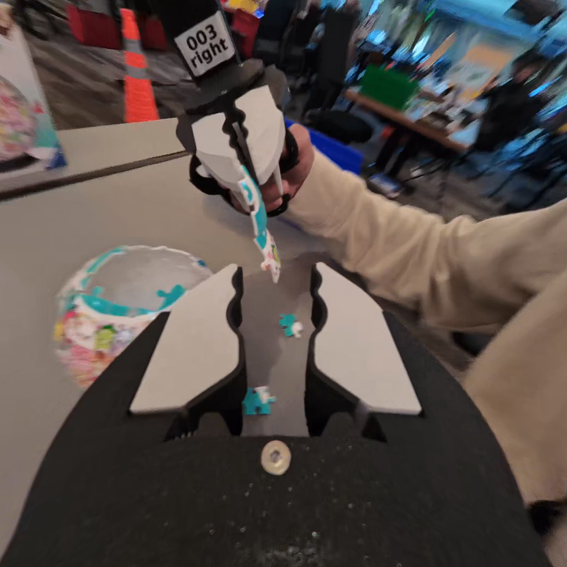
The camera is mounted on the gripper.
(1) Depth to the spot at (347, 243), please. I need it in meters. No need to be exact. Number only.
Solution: 0.36
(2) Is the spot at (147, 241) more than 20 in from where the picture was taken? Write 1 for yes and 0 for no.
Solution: 0
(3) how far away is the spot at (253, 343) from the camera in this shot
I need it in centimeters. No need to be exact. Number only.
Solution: 30
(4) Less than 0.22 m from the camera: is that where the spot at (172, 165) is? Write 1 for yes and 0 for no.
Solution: 0
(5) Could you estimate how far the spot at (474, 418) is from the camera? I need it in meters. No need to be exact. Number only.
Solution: 0.06
